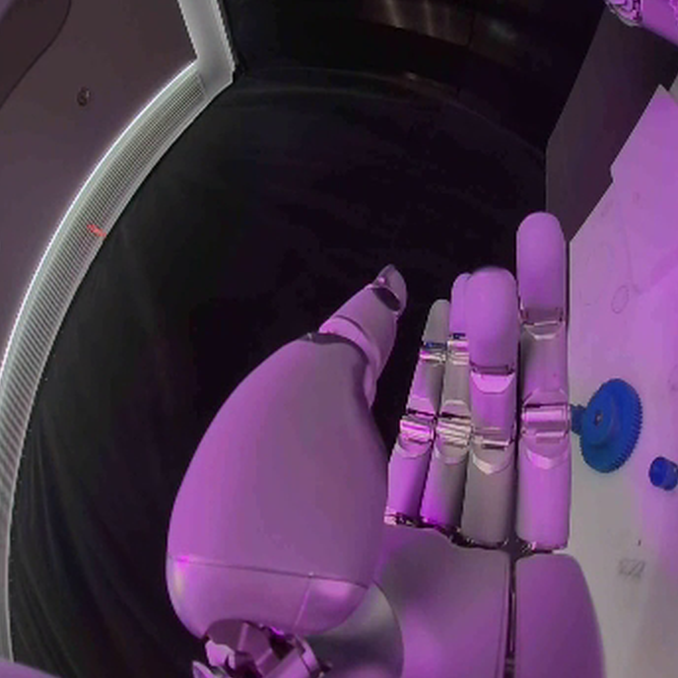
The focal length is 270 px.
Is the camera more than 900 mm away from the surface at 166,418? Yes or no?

No

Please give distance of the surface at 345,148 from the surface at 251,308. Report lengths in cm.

56.2 cm

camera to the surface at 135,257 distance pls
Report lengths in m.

0.882 m

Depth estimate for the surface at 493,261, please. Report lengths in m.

0.647 m

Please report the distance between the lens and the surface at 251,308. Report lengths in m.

0.704 m

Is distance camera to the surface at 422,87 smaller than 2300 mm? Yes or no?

Yes

